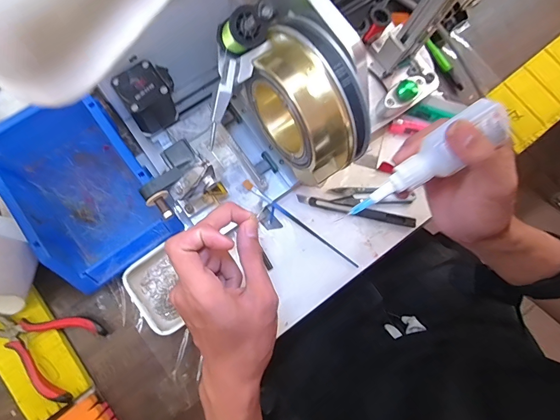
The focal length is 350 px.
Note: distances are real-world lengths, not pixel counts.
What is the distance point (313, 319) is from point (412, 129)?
0.906 feet

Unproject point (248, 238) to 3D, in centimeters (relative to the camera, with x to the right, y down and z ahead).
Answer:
(-2.5, 2.2, 26.4)

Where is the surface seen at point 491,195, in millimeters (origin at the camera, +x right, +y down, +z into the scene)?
(146, -10, 257)

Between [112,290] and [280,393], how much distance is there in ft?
0.902

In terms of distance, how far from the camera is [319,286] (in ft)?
1.348

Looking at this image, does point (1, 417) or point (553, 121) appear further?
point (553, 121)

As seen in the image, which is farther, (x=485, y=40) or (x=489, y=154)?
(x=485, y=40)

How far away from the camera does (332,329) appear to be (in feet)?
1.569

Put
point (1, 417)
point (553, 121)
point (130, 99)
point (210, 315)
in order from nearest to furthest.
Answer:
point (210, 315) → point (130, 99) → point (1, 417) → point (553, 121)

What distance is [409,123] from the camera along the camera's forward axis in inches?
17.65

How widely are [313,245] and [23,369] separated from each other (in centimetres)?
33.2

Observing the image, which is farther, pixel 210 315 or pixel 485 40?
pixel 485 40

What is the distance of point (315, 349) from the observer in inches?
18.53

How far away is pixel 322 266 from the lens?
41.4 centimetres

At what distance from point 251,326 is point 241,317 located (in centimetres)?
1.1

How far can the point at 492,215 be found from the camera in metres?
0.268

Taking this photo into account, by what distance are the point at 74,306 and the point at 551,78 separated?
2.105ft

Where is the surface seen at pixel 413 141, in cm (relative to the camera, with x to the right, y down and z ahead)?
(9.7, -5.0, 26.8)

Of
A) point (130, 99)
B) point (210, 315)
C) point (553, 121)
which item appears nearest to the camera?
point (210, 315)

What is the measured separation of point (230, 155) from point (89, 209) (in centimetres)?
16.6

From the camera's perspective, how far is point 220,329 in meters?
0.235

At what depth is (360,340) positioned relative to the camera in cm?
48.7

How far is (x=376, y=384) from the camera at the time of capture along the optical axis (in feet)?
1.440
